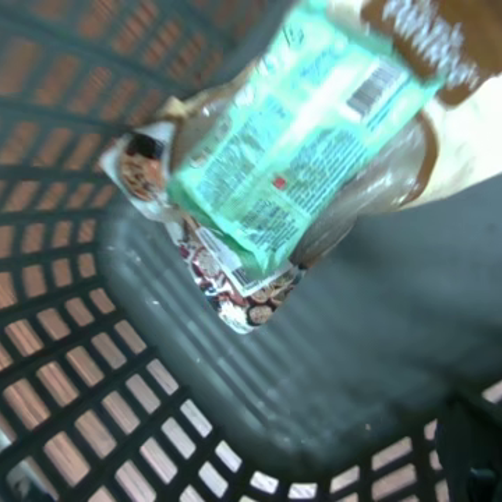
Input: Suppose a hand presses on the camera-view right side of the barcode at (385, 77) and shoves it sideways; will the barcode go toward the gripper or away from the gripper? Return JSON.
Output: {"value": "toward the gripper"}
Input: If the robot kept only the left half of the image, would the pale green packet at (329, 98) still be visible? Return JSON.
Output: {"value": "no"}
